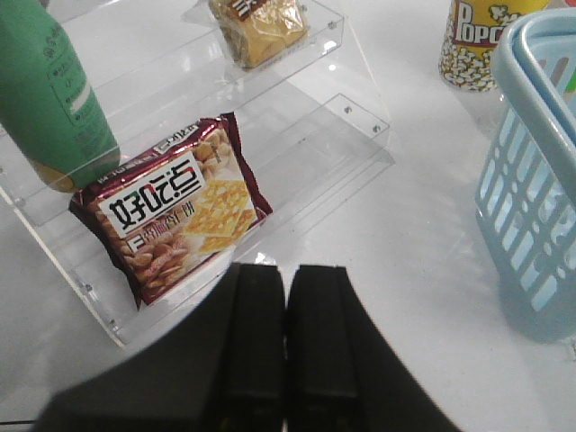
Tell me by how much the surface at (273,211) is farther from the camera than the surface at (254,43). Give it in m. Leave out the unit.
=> 0.065
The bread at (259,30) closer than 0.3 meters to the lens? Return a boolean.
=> false
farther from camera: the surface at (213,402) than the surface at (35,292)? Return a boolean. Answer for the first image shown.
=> false
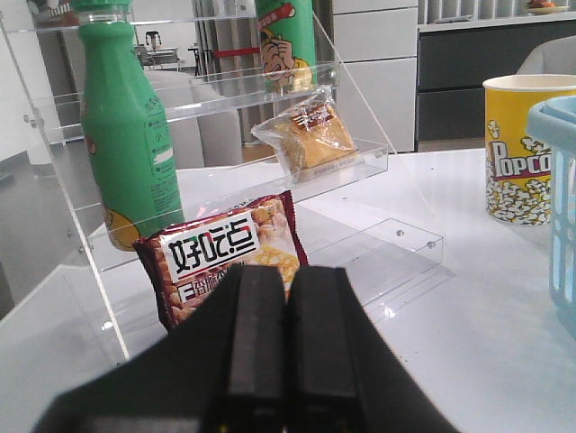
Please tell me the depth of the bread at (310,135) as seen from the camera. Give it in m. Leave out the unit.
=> 0.465
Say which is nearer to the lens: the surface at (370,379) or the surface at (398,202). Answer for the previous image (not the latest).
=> surface at (370,379)
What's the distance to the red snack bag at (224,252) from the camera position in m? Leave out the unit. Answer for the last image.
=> 0.361
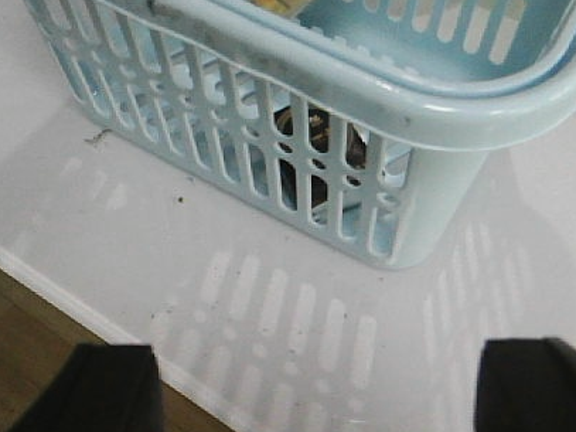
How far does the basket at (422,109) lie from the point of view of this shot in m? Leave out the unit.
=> 0.235
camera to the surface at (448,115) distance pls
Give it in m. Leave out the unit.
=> 0.235
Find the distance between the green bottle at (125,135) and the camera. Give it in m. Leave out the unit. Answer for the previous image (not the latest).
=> 0.342
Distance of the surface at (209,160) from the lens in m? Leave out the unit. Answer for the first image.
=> 0.367
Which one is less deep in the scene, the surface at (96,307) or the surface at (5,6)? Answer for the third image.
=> surface at (96,307)
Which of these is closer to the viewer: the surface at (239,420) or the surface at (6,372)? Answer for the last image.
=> surface at (239,420)
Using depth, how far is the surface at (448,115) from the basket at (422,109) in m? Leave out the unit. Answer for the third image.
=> 0.009
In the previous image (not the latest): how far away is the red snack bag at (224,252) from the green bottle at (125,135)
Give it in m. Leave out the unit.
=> 0.120
